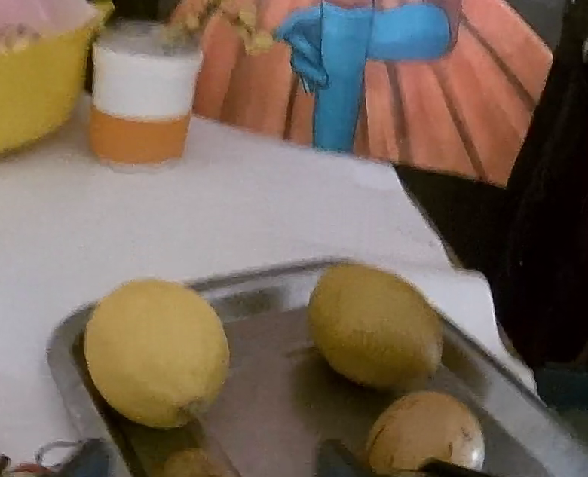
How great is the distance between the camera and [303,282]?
0.31 m

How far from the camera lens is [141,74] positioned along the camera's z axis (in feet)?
1.24

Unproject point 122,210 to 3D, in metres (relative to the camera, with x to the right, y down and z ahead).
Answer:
(-0.113, -0.020, 0.359)

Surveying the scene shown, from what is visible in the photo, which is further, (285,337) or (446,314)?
(446,314)

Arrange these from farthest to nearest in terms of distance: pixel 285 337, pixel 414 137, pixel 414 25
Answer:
pixel 414 137 > pixel 414 25 > pixel 285 337

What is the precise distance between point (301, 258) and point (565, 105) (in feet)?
2.32

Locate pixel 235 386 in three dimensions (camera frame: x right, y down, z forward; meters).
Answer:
(-0.026, 0.066, 0.242)

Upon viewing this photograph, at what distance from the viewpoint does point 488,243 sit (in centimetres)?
96.4

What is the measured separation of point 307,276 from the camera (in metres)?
0.31

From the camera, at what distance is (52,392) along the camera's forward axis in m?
0.21

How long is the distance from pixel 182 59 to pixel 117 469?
0.980 feet

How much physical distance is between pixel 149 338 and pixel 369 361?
0.10 meters

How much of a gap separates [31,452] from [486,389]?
216 millimetres

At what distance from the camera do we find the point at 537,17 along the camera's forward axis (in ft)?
2.51

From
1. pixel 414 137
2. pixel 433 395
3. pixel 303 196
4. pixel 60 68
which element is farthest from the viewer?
pixel 414 137

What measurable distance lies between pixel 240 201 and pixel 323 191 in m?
0.08

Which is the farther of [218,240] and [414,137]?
[414,137]

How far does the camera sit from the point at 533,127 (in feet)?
2.81

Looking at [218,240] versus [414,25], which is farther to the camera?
[414,25]

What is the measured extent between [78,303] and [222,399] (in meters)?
0.09

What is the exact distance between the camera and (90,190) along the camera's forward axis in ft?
1.23

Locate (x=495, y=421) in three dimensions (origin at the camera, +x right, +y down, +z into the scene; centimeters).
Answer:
(10.2, 8.7, 25.4)

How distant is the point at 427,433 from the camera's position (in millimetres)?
195
